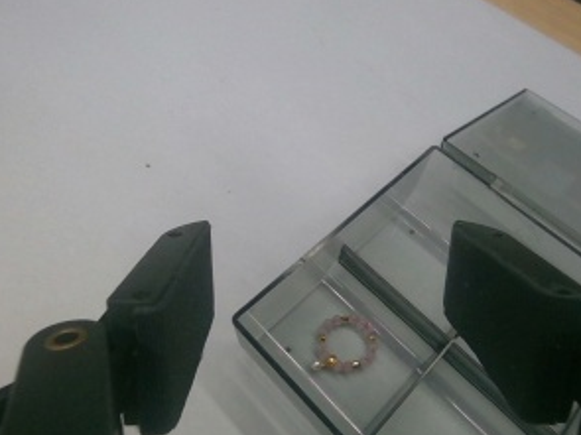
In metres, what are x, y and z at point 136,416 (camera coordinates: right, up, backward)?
(-0.025, -0.032, -0.067)

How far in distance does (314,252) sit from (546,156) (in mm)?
179

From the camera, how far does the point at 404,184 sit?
19.8 centimetres

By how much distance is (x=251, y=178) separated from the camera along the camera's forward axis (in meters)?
0.239

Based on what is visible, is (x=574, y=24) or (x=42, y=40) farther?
(x=574, y=24)

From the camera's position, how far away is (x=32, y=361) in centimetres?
5.9

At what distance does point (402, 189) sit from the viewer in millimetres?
204

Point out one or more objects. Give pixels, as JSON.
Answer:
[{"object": "clear smoky plastic box", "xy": [418, 313]}, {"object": "little beaded ring", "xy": [345, 345]}]

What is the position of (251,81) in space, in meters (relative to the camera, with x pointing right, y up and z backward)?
(-0.026, 0.088, -0.279)

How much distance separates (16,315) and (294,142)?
16.8 cm

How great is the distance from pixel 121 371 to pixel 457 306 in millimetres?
69

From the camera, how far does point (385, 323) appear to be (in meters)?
0.197

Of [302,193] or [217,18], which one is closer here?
[302,193]

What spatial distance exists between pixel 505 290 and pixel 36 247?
212 millimetres

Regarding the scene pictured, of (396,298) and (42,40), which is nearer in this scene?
(396,298)

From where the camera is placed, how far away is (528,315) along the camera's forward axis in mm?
71

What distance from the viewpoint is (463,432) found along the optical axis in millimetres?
177

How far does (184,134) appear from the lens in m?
0.253
